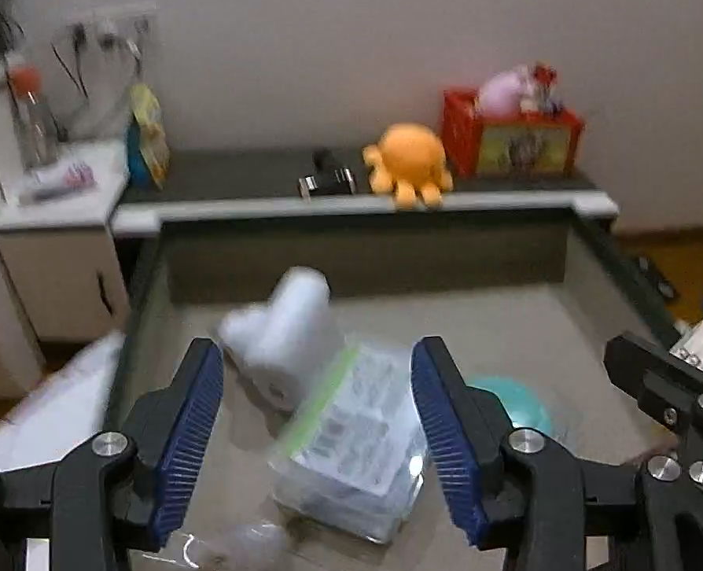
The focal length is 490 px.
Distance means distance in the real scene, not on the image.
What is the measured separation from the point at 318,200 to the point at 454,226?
71.4cm

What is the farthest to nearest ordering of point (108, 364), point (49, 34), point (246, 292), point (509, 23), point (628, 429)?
point (509, 23)
point (49, 34)
point (246, 292)
point (108, 364)
point (628, 429)

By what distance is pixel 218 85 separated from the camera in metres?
1.10

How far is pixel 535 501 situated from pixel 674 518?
2.6cm

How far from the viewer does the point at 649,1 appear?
1080 millimetres

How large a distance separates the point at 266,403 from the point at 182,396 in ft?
0.52

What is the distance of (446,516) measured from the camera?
0.20m

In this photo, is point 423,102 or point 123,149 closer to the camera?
point 123,149

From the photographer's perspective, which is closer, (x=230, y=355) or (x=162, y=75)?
(x=230, y=355)

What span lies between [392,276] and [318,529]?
6.73 inches

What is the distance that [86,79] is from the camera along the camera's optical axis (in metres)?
1.01

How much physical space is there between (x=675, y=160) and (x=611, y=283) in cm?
164.2

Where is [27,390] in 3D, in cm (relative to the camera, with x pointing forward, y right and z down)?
(98.9, -79.2, 28.8)

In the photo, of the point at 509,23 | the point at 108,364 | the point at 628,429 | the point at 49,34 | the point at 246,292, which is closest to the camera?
the point at 628,429

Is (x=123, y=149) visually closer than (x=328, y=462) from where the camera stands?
No

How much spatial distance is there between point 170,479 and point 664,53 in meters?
1.71

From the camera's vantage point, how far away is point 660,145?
1.41 m

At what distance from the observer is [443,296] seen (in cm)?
31.8

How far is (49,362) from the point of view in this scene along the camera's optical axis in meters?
1.10

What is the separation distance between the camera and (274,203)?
1.00m

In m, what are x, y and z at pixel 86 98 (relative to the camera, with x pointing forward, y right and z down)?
(1.042, -0.682, -0.467)

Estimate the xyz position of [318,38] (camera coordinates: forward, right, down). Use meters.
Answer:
(1.068, -0.075, -0.597)

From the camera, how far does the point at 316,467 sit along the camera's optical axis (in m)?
0.18
